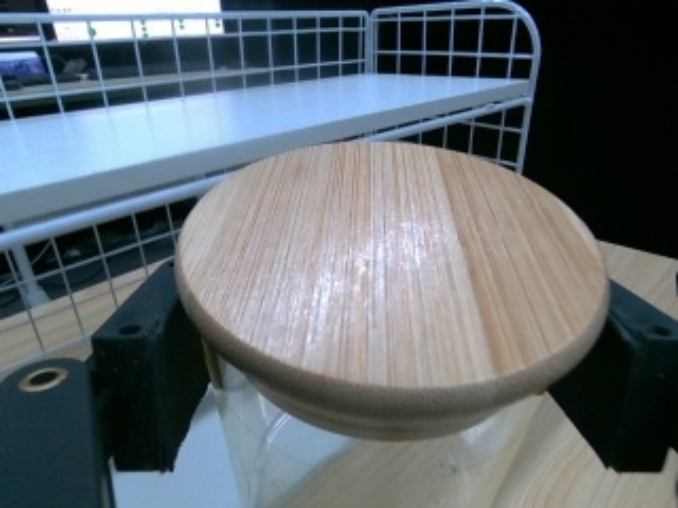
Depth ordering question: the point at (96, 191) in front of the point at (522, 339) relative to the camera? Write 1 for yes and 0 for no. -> 0
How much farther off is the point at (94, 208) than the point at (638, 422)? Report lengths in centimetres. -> 7.0cm
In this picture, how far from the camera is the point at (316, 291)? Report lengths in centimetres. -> 5.5cm
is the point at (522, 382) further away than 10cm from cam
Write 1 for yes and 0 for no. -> 0
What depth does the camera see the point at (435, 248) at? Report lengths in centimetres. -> 6.2cm
